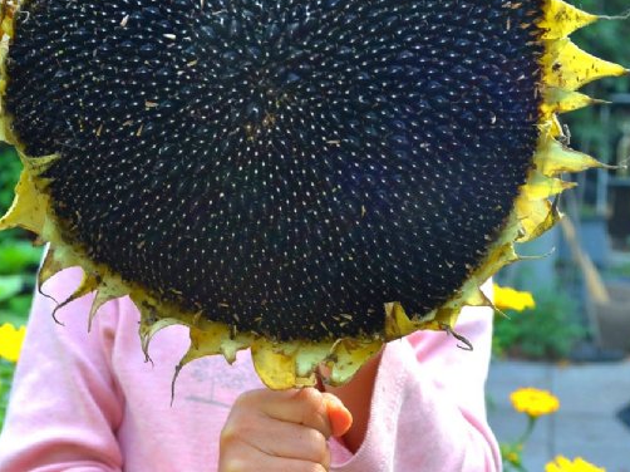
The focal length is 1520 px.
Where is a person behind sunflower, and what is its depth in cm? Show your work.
Location: (232, 404)
Endpoints: (14, 393), (485, 412)
Size in the image = sqrt((485 - 14)**2 + (412 - 393)**2) = 471 px
True size ~ 27.0 cm
Depth = focal length * true size / size in the image = 1520 * 27.0 / 471 = 87.1 cm
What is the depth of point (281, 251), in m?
0.650
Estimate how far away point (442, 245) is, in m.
0.658
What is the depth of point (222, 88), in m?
0.642
